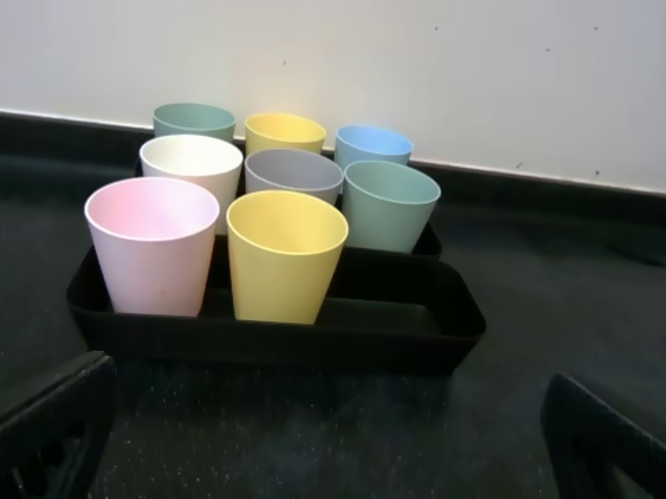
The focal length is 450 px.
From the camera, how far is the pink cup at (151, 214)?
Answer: Approximately 292 millimetres
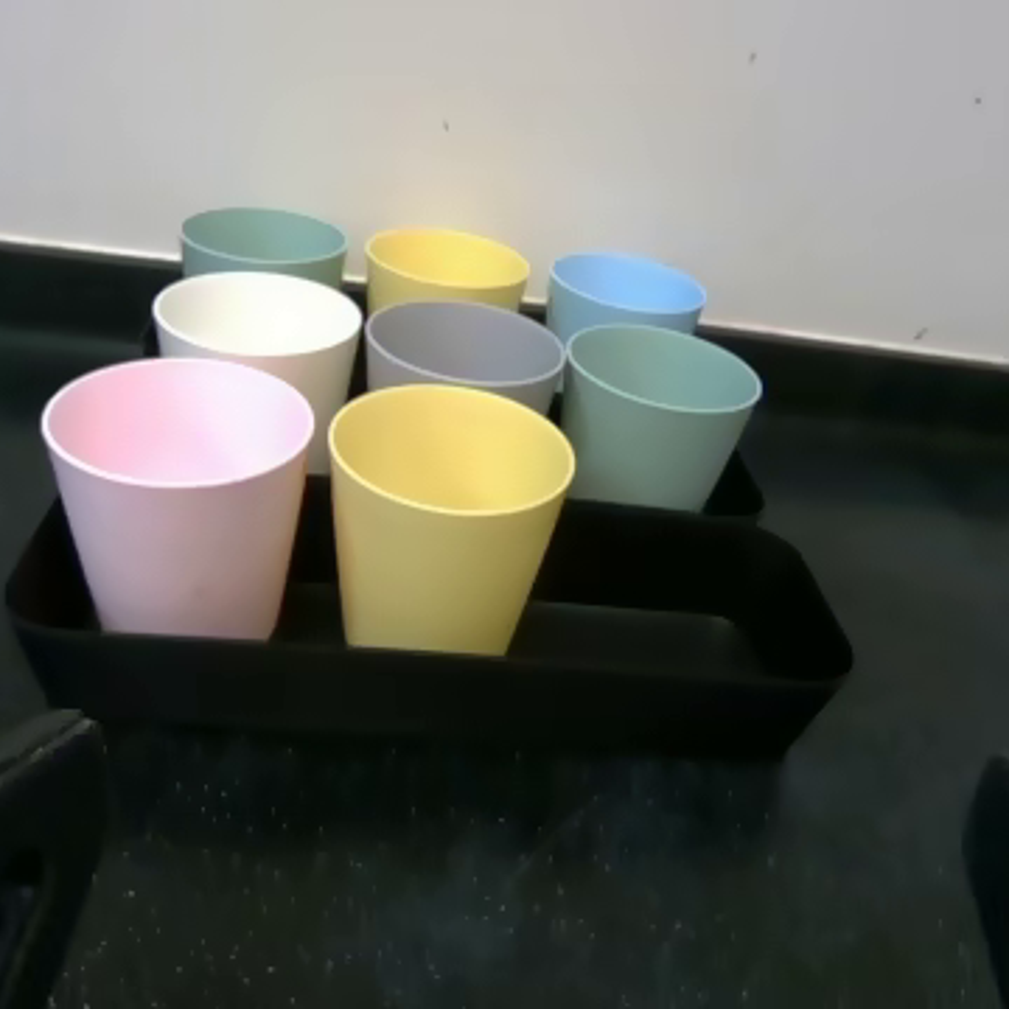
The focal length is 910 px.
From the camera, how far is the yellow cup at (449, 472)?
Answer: Approximately 304 millimetres
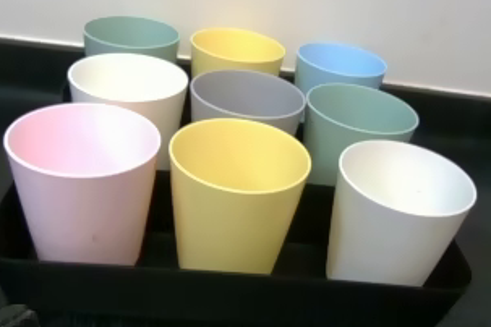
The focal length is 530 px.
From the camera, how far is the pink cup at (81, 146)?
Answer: Approximately 293 millimetres
